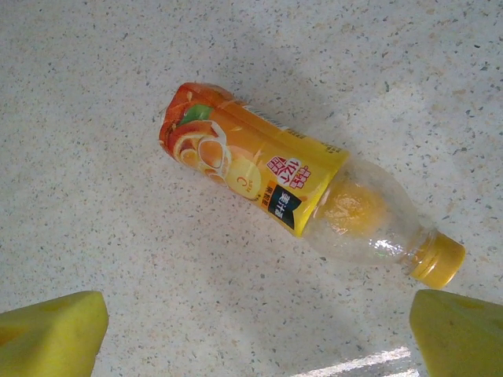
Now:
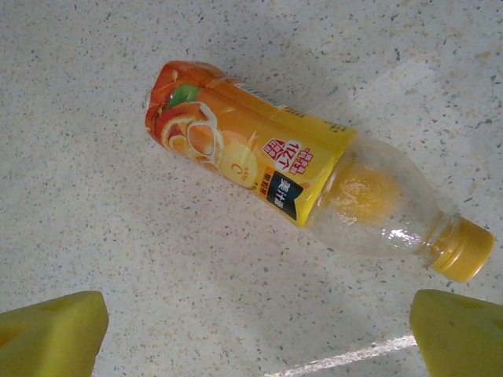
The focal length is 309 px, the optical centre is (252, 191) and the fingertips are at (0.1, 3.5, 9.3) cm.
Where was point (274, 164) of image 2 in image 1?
[276, 179]
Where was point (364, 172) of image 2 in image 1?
[355, 189]
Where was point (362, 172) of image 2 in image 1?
[353, 189]
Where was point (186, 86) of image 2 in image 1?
[199, 105]
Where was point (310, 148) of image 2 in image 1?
[309, 166]
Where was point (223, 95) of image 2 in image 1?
[232, 115]
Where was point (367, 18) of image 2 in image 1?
[361, 53]
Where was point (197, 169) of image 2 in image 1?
[202, 180]
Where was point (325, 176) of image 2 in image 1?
[321, 191]
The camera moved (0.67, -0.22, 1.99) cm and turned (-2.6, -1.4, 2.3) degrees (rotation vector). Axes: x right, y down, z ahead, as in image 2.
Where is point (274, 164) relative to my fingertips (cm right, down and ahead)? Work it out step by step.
Same point in image 1: (276, 179)
Lens distortion: small
With the camera's turn undone = (276, 179) rotated by (2.6, 1.4, -2.3) degrees = (283, 164)
Shift in x = 283 - 274 = 9 px, too small to triangulate
Estimated depth ≈ 16.1 cm
Right of the camera = (x - centre x) · depth / focal length = (274 - 252) · 16.1 / 309 = 1.1 cm
Down from the camera = (y - centre y) · depth / focal length = (164 - 191) · 16.1 / 309 = -1.4 cm
Offset = (right, down, depth) - fingertips = (1.1, -1.4, 16.1) - (0.1, 3.5, 9.3) = (1.0, -4.9, 6.8) cm
Between the fingers? no
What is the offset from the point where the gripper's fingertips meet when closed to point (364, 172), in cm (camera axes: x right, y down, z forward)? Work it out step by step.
Same point in image 1: (355, 189)
Lens distortion: small
With the camera's turn undone = (355, 189) rotated by (2.6, 1.4, -2.3) degrees = (363, 171)
Shift in x = 363 - 364 = -1 px, too small to triangulate
Estimated depth ≈ 14.7 cm
Right of the camera = (x - centre x) · depth / focal length = (364 - 252) · 14.7 / 309 = 5.3 cm
Down from the camera = (y - centre y) · depth / focal length = (172 - 191) · 14.7 / 309 = -0.9 cm
Offset = (right, down, depth) - fingertips = (5.3, -0.9, 14.7) - (0.1, 3.5, 9.3) = (5.2, -4.4, 5.4) cm
Between the fingers? no
